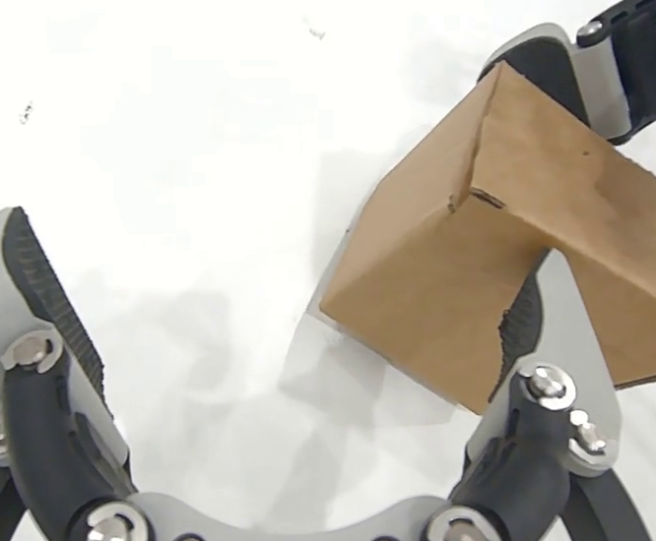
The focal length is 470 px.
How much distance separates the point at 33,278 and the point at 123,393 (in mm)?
98

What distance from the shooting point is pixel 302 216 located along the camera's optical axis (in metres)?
0.217

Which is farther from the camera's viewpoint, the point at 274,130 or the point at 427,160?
the point at 274,130

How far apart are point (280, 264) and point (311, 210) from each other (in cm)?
3.2

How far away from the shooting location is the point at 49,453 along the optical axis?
62 millimetres

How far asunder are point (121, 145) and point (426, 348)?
6.08 inches

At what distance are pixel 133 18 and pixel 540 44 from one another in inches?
7.59

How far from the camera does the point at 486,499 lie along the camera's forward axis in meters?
0.068

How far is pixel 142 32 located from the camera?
224 millimetres

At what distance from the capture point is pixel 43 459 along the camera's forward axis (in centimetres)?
6.1

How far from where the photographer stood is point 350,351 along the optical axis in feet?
0.663

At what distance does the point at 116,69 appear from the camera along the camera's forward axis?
0.213 metres

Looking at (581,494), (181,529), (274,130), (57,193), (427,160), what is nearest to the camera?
(181,529)

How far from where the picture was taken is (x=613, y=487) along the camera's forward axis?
0.083m

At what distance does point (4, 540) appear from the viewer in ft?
0.251

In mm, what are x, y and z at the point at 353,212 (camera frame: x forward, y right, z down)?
(226, 12, -27)

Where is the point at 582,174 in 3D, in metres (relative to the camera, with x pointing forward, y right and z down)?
(0.143, 0.075, -0.028)

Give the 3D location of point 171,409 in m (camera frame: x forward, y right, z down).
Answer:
(0.172, -0.057, 0.051)

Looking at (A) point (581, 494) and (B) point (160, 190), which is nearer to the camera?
(A) point (581, 494)

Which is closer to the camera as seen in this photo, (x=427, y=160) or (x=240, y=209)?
(x=427, y=160)

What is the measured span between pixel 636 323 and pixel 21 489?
0.143m

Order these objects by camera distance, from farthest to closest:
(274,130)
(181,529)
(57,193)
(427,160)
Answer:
(274,130), (57,193), (427,160), (181,529)
